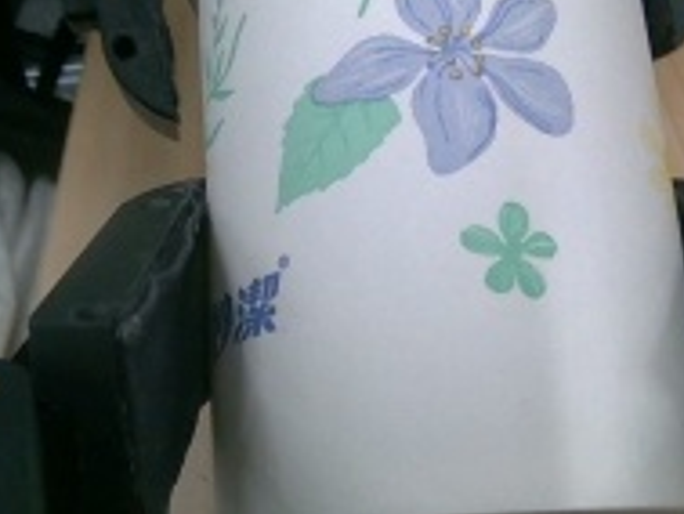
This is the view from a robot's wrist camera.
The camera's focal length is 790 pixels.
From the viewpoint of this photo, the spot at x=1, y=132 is 0.336 meters away.
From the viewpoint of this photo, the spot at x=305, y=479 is 0.077 meters away.
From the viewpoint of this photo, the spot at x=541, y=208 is 0.077 meters away.
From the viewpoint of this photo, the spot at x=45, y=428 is 0.070 meters away.
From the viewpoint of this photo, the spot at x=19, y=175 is 0.339 meters away.
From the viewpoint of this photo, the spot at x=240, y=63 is 0.091 meters away.
